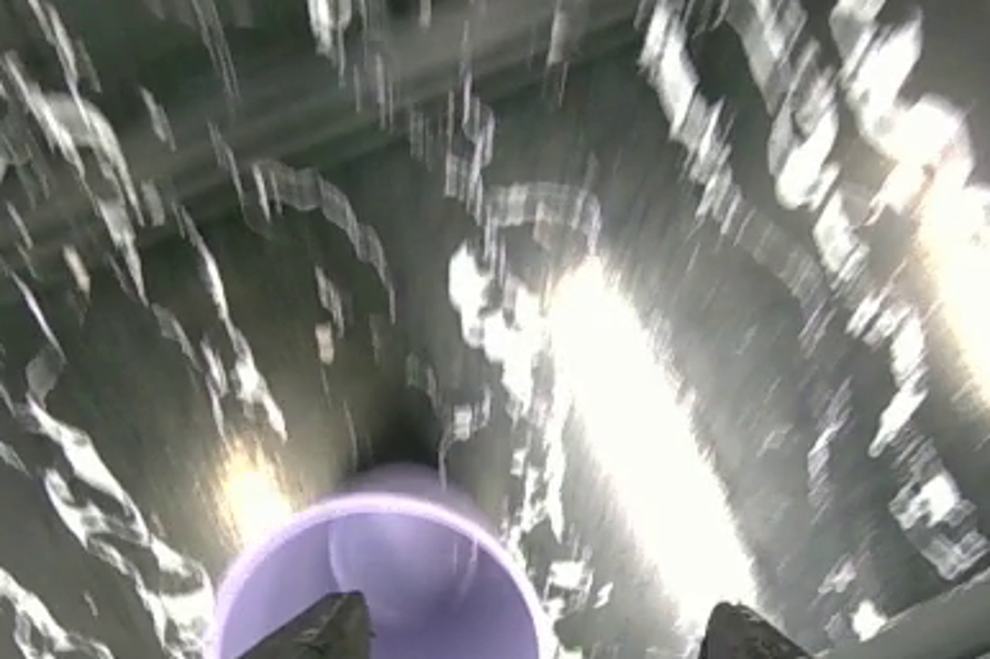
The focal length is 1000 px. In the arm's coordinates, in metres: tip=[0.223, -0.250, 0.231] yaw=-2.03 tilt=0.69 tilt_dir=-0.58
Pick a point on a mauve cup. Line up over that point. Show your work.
Mauve cup: at (462, 632)
Going straight down, the gripper lands at: (487, 422)
Error right in the picture ≈ -0.009 m
Error up in the picture ≈ -0.065 m
Picture right, in the arm's axes = (cos(yaw), sin(yaw)) = (cos(-2.03), sin(-2.03)) = (-0.443, -0.896)
Picture up, in the arm's axes = (-sin(yaw), cos(yaw)) = (0.896, -0.443)
Move = error right × picture right + error up × picture up = -0.009 × (-0.443, -0.896) + (-0.065) × (0.896, -0.443) = (-0.054, 0.037) m
Goal = tip + move = (0.223, -0.250) + (-0.054, 0.037) = (0.169, -0.213) m
Distance to move = √((-0.054)² + 0.037²) = 0.065 m
Lined up before moving (within 0.02 m)? 0.065 ≥ 0.02, so no
